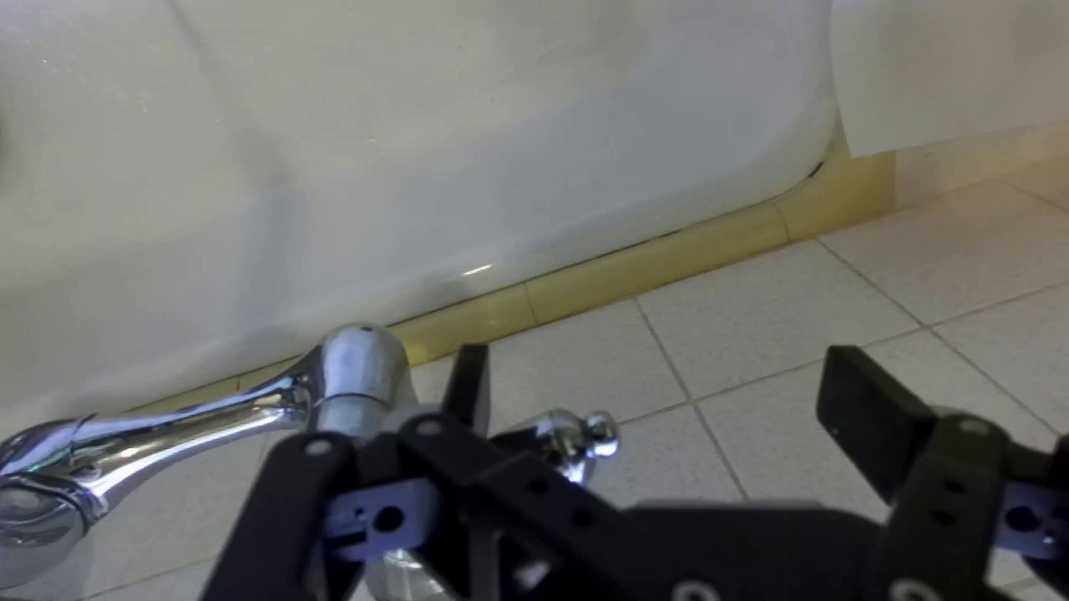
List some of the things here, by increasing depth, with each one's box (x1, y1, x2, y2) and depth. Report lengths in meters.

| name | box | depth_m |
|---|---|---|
| chrome faucet | [0, 324, 617, 599] | 0.186 |
| white paper sheet | [830, 0, 1069, 156] | 0.293 |
| white sink | [0, 0, 836, 430] | 0.453 |

